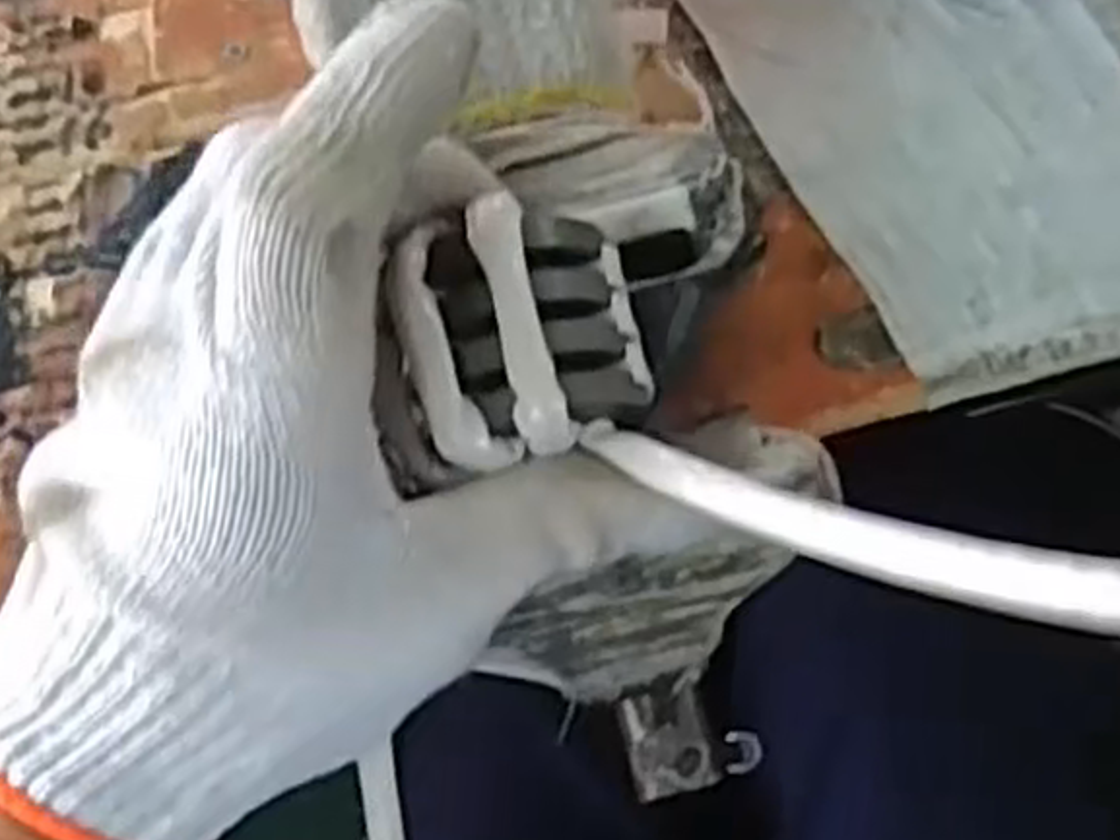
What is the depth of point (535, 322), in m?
0.268
